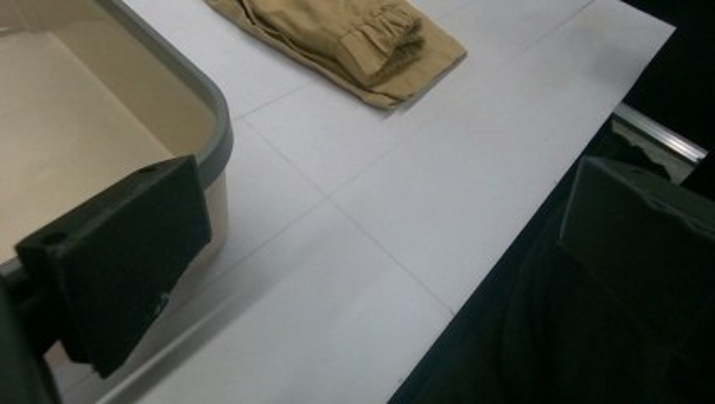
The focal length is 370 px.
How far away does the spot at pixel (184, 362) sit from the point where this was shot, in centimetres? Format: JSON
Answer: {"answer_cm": 16.8}
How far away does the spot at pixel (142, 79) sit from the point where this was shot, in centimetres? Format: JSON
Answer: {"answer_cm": 19.8}
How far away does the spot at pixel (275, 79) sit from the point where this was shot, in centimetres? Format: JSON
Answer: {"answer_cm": 29.4}
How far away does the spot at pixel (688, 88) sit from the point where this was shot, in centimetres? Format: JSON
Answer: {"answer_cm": 115.9}
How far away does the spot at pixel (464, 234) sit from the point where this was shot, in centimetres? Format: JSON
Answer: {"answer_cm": 24.1}
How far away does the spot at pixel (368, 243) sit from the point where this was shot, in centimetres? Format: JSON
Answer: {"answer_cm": 22.3}
